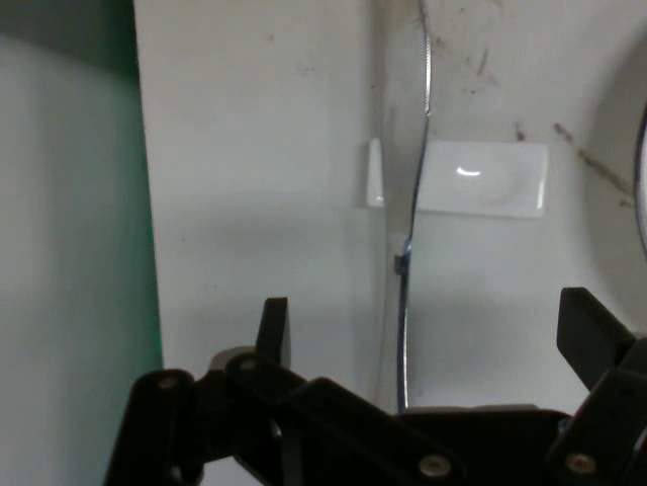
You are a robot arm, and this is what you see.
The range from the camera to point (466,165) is 10 in.
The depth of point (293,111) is 11 in.
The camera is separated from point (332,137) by 11 in.
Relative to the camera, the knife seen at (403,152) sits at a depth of 11 in.
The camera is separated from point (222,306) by 12 in.
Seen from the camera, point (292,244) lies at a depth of 12 in.
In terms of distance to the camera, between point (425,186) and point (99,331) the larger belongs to point (99,331).
